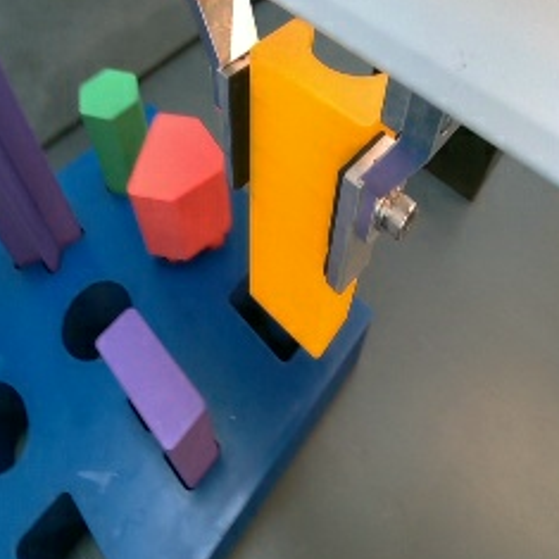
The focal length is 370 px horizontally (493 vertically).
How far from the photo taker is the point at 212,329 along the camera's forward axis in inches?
8.76

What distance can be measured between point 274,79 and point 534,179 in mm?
332

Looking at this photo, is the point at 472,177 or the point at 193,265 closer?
the point at 193,265

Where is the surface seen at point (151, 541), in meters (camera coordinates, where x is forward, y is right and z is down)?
(0.172, -0.061, 0.094)

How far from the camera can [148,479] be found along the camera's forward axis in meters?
0.185

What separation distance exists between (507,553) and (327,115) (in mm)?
223

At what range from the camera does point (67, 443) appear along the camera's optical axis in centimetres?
19.2

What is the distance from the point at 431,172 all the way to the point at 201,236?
234 mm

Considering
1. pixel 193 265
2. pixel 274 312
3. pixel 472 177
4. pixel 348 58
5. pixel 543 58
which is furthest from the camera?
pixel 348 58

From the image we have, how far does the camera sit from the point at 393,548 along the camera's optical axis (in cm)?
21.8

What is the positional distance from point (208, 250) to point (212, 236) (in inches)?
0.52

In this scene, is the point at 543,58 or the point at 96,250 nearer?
the point at 543,58

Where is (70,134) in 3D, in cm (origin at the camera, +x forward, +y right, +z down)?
(37.2, -21.3, -11.1)

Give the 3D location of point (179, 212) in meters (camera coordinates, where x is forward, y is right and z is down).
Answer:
(0.207, -0.056, -0.028)

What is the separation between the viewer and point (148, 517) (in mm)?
177

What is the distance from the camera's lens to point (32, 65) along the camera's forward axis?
0.347m

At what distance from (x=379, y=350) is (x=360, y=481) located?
0.238ft

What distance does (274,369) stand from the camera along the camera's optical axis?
21.2 centimetres

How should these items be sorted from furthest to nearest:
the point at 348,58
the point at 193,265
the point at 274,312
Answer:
the point at 348,58, the point at 193,265, the point at 274,312

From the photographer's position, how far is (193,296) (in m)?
0.233

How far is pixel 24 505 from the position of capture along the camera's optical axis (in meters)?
0.178

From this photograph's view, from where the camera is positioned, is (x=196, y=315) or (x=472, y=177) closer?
(x=196, y=315)

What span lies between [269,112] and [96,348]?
20.2 centimetres
